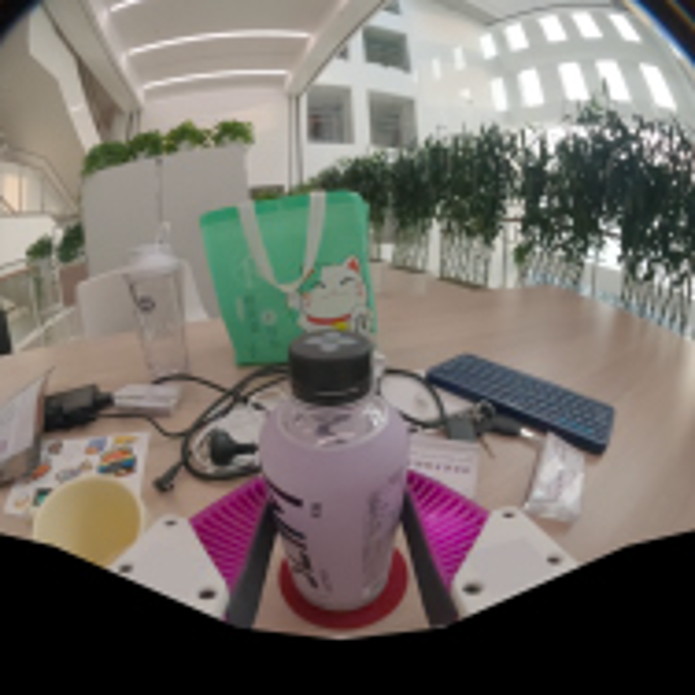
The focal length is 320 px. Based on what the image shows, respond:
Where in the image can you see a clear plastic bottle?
(338, 482)

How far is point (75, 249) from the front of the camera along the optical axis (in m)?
2.120

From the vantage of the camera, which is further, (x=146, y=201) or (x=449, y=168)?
(x=449, y=168)

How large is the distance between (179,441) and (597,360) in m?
0.707

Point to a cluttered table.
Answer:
(611,489)

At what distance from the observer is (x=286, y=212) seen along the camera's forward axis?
42.8cm

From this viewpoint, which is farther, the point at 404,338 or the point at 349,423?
the point at 404,338

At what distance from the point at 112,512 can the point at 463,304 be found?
3.030ft

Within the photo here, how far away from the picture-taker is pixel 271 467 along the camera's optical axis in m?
0.100

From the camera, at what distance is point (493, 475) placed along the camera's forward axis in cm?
26.6

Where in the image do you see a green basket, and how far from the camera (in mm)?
[290, 275], 459 mm

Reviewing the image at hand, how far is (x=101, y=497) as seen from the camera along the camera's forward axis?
14.7 cm

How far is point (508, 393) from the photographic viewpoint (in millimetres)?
381

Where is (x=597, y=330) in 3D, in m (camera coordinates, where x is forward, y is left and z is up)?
(0.668, -0.669, 0.043)

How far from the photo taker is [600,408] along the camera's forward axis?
12.71 inches

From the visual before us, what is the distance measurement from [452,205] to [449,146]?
1.998 ft

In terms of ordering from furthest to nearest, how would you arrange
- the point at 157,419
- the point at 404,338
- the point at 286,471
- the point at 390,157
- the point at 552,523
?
the point at 390,157
the point at 404,338
the point at 157,419
the point at 552,523
the point at 286,471

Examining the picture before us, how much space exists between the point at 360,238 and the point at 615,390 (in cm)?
48.2

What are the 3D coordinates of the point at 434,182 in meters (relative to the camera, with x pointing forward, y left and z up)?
(2.807, -0.861, 1.616)

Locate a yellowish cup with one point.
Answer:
(90, 519)

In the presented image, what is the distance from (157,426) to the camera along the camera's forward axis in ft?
1.092

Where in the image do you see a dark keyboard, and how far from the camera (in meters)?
[523,397], 0.369 meters
